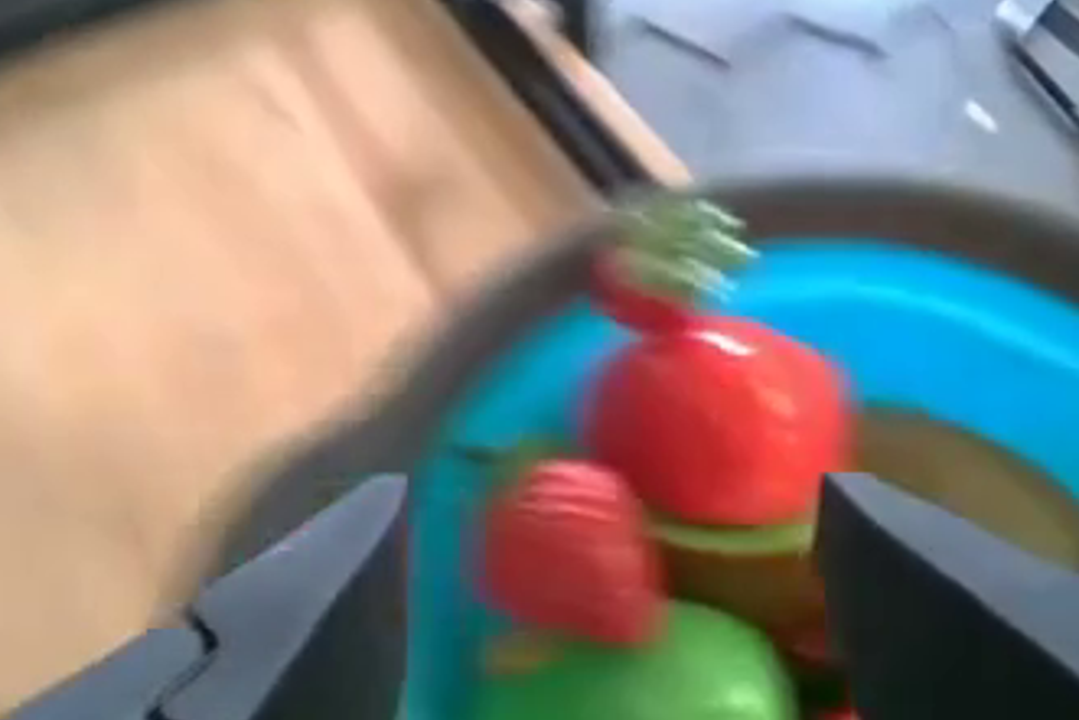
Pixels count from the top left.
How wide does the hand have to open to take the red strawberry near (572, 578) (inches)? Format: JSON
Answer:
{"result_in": 1.2}
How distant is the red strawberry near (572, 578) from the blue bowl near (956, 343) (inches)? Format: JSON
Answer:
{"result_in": 4.5}
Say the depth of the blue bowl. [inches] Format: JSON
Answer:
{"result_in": 9.4}
